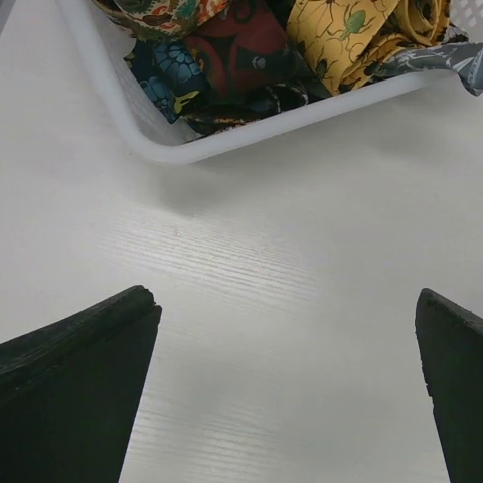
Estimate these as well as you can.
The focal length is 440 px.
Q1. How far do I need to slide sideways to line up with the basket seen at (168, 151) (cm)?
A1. left 8.2cm

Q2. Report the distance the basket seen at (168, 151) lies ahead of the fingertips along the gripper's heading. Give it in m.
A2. 0.146m

